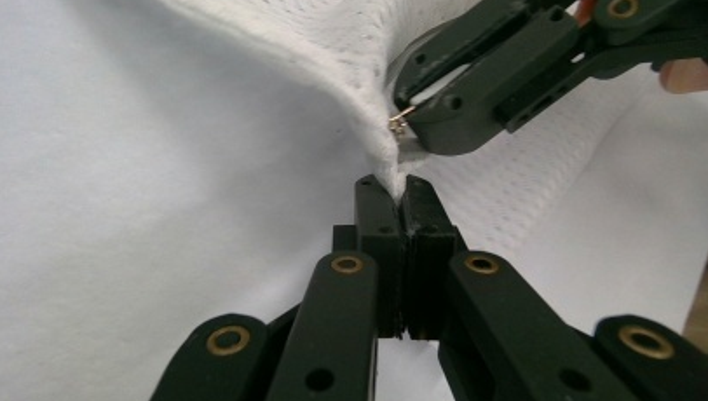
Of the surface at (344,128) and the surface at (454,143), the lower depth value goes to the surface at (454,143).
Of the surface at (644,84) and the surface at (42,278), the lower depth value goes to the surface at (42,278).
Of the surface at (20,281) and the surface at (264,88), the lower depth value goes to the surface at (20,281).
Looking through the camera, the surface at (274,312) is about 11 centimetres away.
Between the surface at (274,312) and the surface at (264,88), the distance is 7 centimetres.
